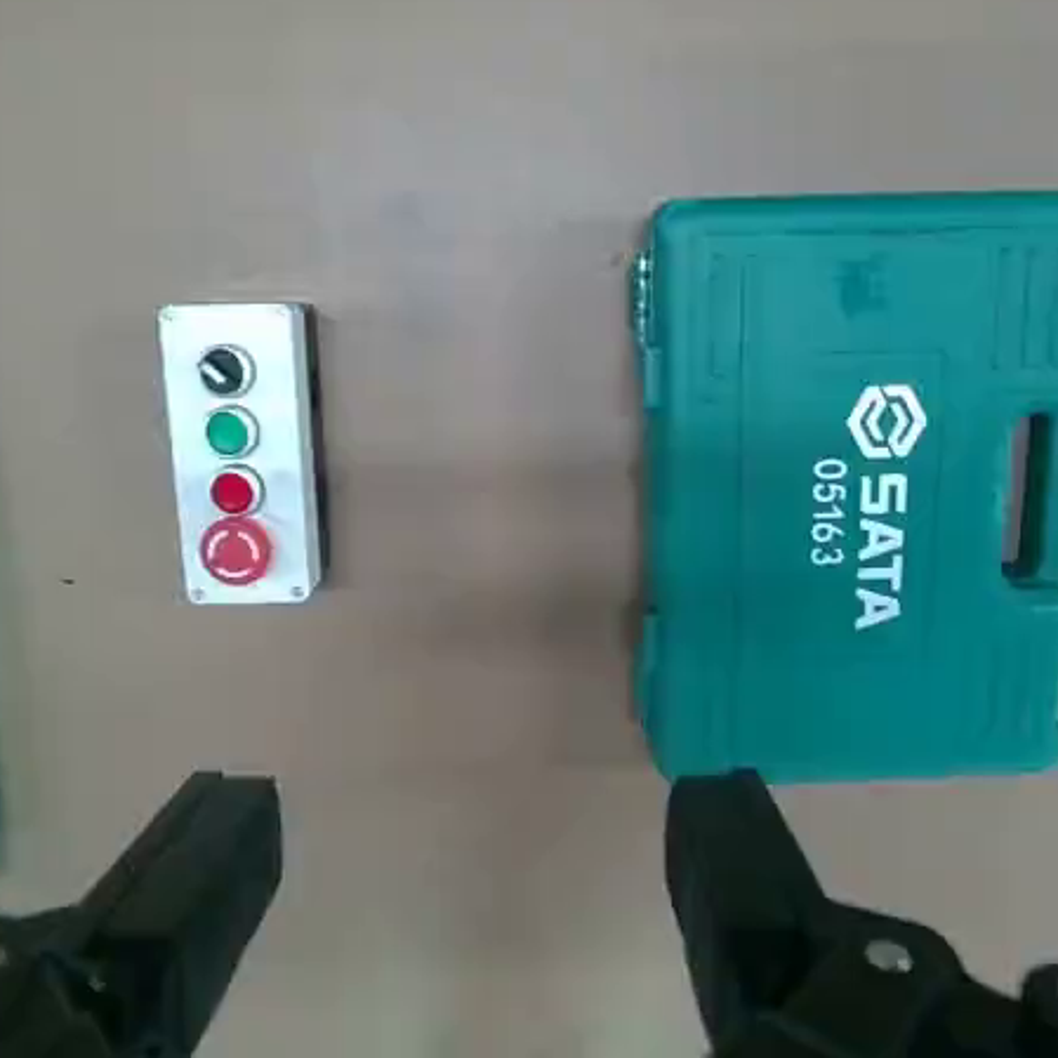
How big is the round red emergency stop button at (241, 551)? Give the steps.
Physical size ~ 3.8 cm
Opposite edges: (201, 551), (272, 551)
Size in pixels = 272 - 201 = 71 px
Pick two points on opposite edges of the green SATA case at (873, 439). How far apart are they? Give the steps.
Physical size ~ 34.1 cm
Opposite edges: (872, 197), (876, 779)
Size in pixels = sqrt((876 - 872)**2 + (779 - 197)**2) = 582 px
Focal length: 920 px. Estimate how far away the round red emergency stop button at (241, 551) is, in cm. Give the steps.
Distance from the camera = focal length * physical size / size in pixels = 920 * 3.8 / 71 = 49.2 cm
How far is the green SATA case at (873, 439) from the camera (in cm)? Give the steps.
Distance from the camera = focal length * physical size / size in pixels = 920 * 34.1 / 582 = 53.9 cm
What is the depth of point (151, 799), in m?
0.62
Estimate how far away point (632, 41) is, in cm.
52.9
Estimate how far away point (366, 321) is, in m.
0.56
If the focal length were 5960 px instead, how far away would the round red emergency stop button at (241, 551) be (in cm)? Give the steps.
Distance from the camera = focal length * physical size / size in pixels = 5960 * 3.8 / 71 = 319.0 cm
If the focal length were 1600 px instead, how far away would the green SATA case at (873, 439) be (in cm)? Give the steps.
Distance from the camera = focal length * physical size / size in pixels = 1600 * 34.1 / 582 = 93.7 cm
